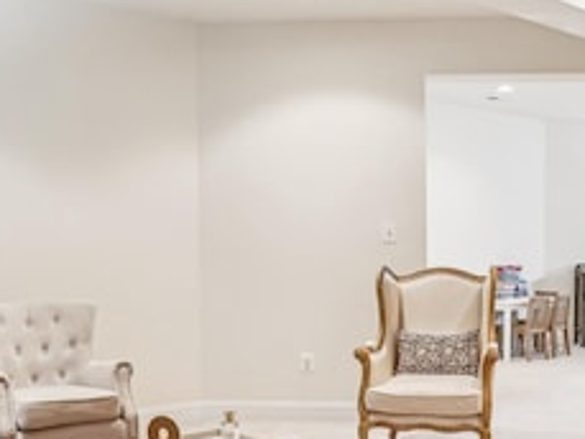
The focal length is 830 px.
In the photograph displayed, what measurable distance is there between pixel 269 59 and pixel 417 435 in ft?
8.84

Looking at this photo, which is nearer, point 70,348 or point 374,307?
point 70,348

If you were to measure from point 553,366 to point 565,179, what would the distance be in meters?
3.18

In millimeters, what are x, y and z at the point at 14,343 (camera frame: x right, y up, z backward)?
(-1490, -676, -4498)

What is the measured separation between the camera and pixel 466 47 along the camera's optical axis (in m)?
5.66

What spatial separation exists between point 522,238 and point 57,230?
626 cm

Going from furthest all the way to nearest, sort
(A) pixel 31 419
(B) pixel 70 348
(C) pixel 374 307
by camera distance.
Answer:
(C) pixel 374 307
(B) pixel 70 348
(A) pixel 31 419

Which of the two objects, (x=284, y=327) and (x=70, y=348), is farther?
(x=284, y=327)

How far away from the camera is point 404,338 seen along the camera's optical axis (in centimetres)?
480

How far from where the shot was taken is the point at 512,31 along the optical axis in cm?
564

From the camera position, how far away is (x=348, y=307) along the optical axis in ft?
18.6

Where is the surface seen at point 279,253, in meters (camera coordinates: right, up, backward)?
(-0.08, -0.25, -5.71)

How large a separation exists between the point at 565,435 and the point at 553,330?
3746mm

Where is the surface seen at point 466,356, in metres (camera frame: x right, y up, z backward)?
(1.00, -0.79, -4.65)

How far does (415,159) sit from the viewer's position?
5676 mm

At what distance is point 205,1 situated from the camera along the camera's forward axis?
527cm

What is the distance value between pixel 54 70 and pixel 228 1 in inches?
45.1

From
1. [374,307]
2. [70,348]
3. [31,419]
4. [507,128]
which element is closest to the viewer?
[31,419]

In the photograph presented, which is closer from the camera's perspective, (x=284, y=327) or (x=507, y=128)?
(x=284, y=327)

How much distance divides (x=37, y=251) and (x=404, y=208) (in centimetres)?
240

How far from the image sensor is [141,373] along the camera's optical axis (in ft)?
18.0

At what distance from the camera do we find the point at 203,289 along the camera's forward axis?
18.9ft

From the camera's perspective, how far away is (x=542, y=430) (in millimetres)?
5056
